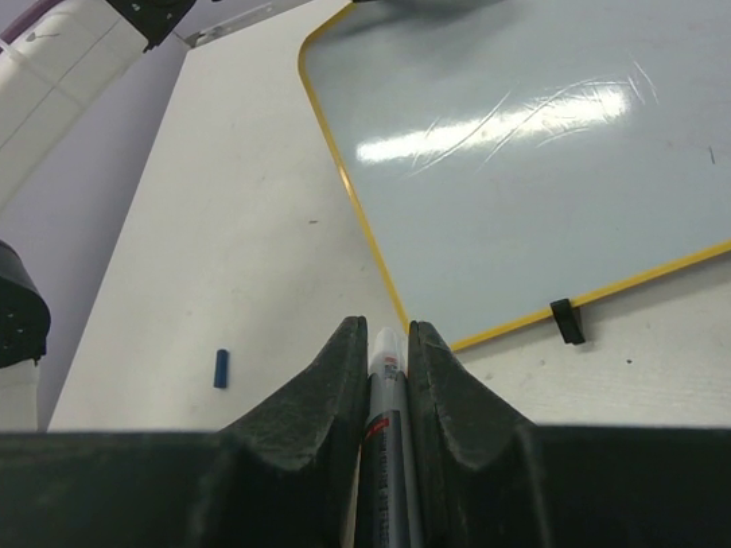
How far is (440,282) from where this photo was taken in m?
0.46

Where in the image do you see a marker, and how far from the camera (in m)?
[384, 395], 0.112 m

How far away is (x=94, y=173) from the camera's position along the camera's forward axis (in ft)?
2.96

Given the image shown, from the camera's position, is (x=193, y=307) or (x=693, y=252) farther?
(x=193, y=307)

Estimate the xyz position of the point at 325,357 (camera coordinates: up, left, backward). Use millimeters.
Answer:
(-16, 8, -114)

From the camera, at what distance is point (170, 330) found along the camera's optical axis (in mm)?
711

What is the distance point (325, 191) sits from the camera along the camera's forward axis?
2.087 ft

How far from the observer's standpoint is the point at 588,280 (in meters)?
0.40

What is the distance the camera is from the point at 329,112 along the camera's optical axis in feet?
1.60

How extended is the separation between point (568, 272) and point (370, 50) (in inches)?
9.19

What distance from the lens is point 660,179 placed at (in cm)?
36.3

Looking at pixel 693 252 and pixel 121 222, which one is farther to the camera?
pixel 121 222

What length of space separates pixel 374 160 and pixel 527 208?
5.17 inches

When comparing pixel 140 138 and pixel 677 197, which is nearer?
pixel 677 197

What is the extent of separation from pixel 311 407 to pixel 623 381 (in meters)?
0.35

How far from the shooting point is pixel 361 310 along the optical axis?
1.777 ft

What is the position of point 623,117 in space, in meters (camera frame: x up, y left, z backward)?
(0.103, -0.171, -0.372)

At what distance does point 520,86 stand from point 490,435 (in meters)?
0.38
